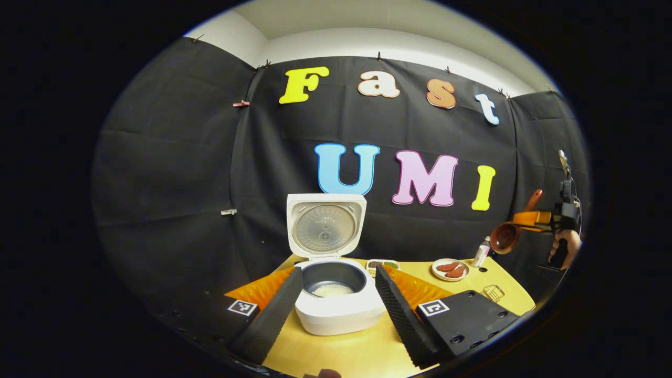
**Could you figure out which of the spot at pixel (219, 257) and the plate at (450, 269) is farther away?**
the spot at pixel (219, 257)

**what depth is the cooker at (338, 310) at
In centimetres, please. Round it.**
27 cm

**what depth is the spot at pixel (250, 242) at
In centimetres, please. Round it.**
92 cm

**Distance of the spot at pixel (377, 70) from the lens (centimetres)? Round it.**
75 cm

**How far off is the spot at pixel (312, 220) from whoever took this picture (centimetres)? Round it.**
49 cm

